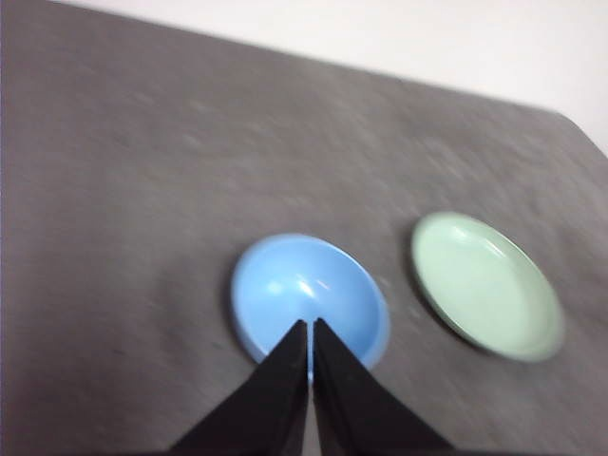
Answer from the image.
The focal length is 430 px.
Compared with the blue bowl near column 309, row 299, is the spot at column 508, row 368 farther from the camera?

Yep.

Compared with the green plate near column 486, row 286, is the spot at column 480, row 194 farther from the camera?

Yep.

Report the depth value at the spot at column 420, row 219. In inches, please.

About 22.8 in.

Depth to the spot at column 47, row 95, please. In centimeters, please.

About 46.6 cm.

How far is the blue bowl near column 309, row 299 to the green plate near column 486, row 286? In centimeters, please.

About 25.3 cm.

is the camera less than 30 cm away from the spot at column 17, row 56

Nope.

